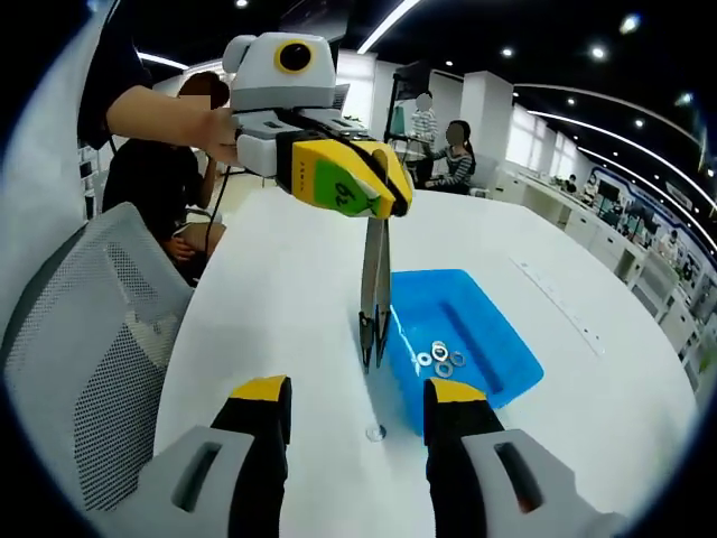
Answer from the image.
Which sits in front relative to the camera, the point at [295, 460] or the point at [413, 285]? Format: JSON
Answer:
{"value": "point at [295, 460]"}
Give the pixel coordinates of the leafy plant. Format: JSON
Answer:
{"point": null}
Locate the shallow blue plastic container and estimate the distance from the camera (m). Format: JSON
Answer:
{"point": [485, 322], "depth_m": 0.225}
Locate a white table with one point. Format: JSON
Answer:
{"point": [304, 336]}
